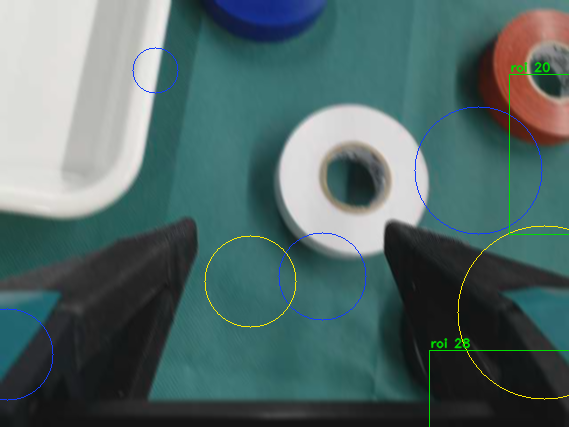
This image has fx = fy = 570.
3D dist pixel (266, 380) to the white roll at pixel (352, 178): 0.110 m
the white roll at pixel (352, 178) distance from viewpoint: 0.295 m
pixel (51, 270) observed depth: 0.115 m
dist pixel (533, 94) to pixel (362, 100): 0.092 m
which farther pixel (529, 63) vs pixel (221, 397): pixel (529, 63)
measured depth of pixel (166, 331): 0.144 m
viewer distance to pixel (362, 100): 0.305 m
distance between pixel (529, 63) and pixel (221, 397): 0.251 m
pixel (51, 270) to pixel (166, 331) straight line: 0.039 m
